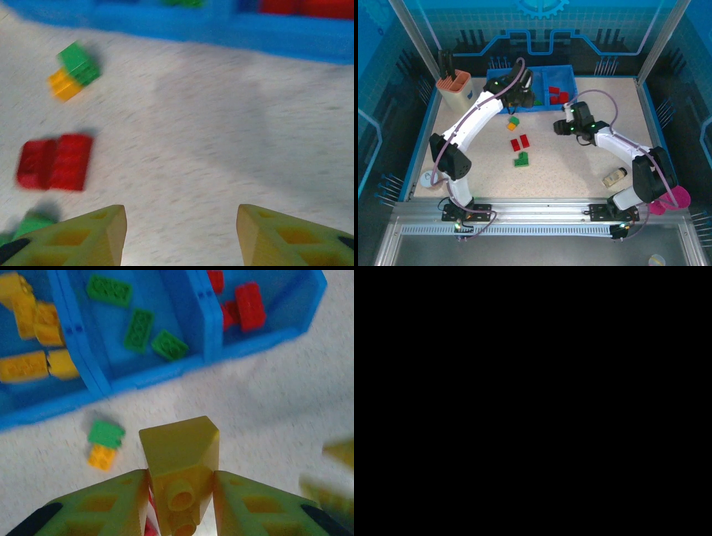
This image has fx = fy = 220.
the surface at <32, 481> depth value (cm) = 30.6
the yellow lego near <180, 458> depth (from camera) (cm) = 8.0
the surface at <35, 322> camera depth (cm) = 31.0
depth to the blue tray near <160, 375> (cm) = 28.6
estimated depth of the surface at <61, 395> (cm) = 32.4
